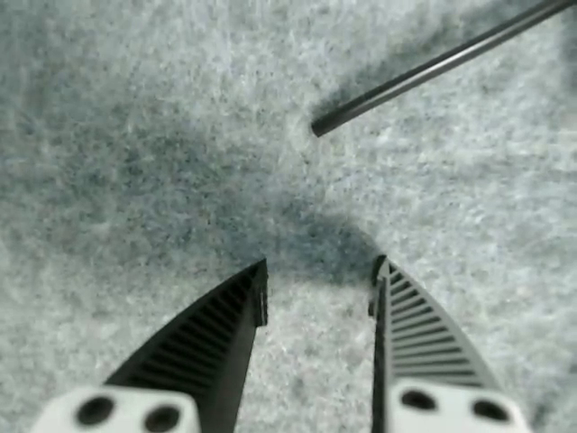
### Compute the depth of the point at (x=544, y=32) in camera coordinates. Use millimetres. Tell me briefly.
105 millimeters, roughly.

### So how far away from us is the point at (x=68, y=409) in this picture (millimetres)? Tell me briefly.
70 millimeters.

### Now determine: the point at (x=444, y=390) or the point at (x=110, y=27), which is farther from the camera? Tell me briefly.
The point at (x=110, y=27).

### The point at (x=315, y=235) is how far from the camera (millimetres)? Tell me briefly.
It's 121 millimeters away.

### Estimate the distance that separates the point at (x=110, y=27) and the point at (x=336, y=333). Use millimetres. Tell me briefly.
The distance is about 109 millimeters.

